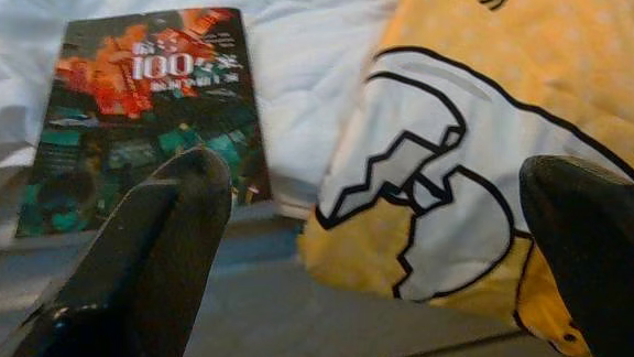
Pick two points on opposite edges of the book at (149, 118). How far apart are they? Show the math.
Real size ~ 14.0 cm
Edge pixels: (43, 129), (256, 109)
Apparent size = sqrt((256 - 43)**2 + (129 - 109)**2) = 214 px
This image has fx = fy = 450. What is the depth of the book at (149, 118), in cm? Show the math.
Distance from the camera = focal length * real size / apparent size = 450 * 14.0 / 214 = 29.4 cm
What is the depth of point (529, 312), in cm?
37.2
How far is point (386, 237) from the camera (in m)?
0.315
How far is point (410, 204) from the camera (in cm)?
31.5
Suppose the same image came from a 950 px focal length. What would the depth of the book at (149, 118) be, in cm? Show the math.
Distance from the camera = focal length * real size / apparent size = 950 * 14.0 / 214 = 62.1 cm
